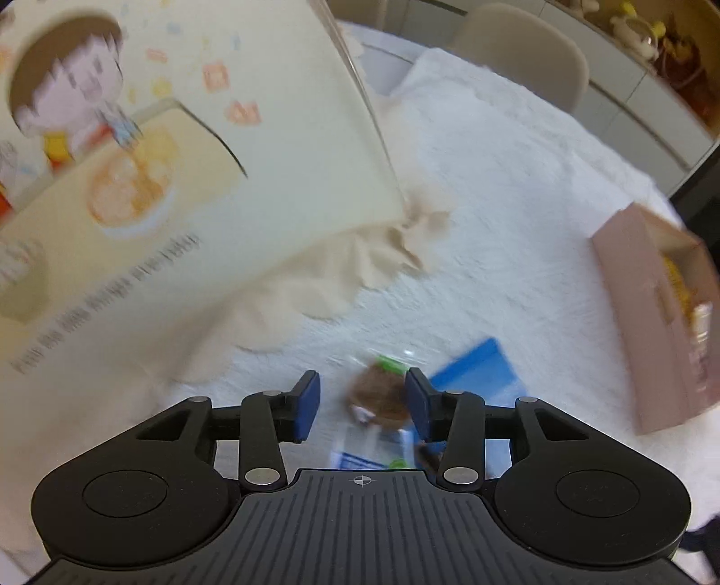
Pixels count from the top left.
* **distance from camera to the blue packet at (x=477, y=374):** 19 cm
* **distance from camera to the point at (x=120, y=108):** 9 cm
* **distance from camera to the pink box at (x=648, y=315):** 21 cm
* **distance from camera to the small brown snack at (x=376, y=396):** 16 cm
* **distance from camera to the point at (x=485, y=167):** 29 cm
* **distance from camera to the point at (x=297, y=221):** 18 cm
